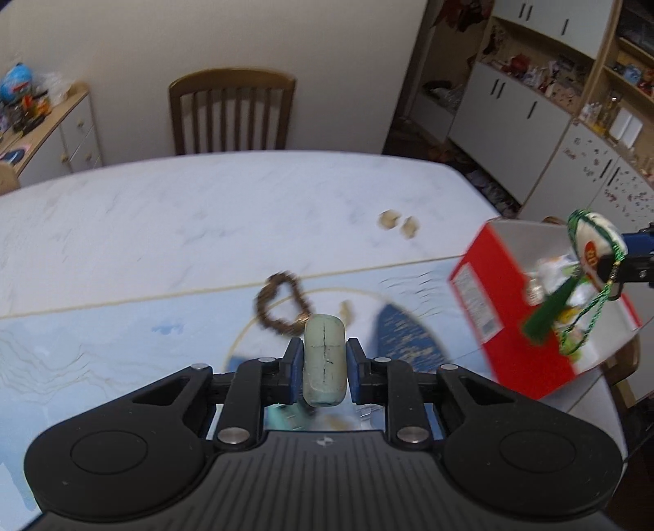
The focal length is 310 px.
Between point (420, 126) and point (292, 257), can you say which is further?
point (420, 126)

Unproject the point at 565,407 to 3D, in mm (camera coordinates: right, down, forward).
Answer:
(335, 188, 296)

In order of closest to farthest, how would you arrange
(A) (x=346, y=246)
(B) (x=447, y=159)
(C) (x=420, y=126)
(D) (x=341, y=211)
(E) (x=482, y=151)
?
(A) (x=346, y=246) → (D) (x=341, y=211) → (E) (x=482, y=151) → (B) (x=447, y=159) → (C) (x=420, y=126)

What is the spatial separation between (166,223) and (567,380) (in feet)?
1.700

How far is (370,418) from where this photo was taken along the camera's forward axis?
269mm

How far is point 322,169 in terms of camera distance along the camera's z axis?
536mm

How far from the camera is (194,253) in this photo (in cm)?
36.1

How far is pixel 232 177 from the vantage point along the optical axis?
0.477 m

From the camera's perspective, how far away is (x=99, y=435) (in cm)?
4.7

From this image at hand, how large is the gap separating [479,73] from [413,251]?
8.032 feet

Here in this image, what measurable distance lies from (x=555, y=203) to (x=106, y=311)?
2289mm

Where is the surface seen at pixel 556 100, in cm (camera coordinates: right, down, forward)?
(167.4, -124.3, 146.6)

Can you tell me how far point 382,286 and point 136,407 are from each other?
0.343 meters

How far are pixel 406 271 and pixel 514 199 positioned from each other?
212.8 cm

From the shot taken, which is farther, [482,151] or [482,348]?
[482,151]

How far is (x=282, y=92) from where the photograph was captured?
0.994 meters

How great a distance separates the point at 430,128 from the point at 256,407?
10.236ft

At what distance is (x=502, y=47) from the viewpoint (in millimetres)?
1759

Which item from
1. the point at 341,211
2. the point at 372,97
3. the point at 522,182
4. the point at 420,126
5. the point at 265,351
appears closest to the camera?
the point at 265,351

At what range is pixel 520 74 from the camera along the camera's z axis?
176.6cm

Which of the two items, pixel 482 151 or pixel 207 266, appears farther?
pixel 482 151

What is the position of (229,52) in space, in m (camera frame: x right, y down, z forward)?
(-0.343, -0.792, 0.851)

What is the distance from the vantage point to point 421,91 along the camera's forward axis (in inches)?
102.96
